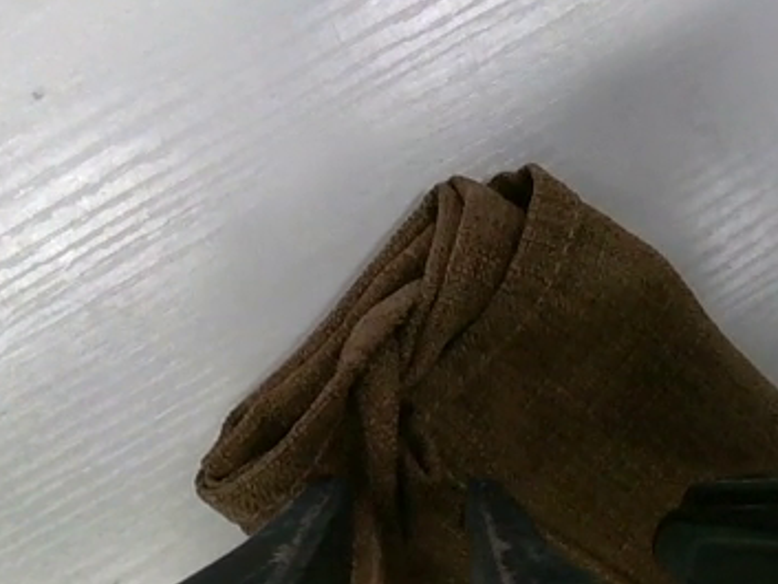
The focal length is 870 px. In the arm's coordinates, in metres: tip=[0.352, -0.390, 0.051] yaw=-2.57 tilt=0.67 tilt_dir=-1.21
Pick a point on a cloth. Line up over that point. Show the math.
Cloth: at (519, 347)
Where the gripper would land: (404, 484)
Offset right in the picture ≈ 0.023 m
Offset up in the picture ≈ 0.022 m
Picture right, in the arm's axes = (cos(yaw), sin(yaw)) = (cos(-2.57), sin(-2.57)) = (-0.841, -0.541)
Picture up, in the arm's axes = (-sin(yaw), cos(yaw)) = (0.541, -0.841)
Move = offset right * picture right + offset up * picture up = 0.023 * (-0.841, -0.541) + 0.022 * (0.541, -0.841) = (-0.007, -0.031) m
New position = tip + move = (0.352, -0.390) + (-0.007, -0.031) = (0.345, -0.421) m
Length of the move = sqrt((-0.007)^2 + (-0.031)^2) = 0.032 m
Lined up before moving (within 0.02 m)? 0.032 >= 0.02, so no
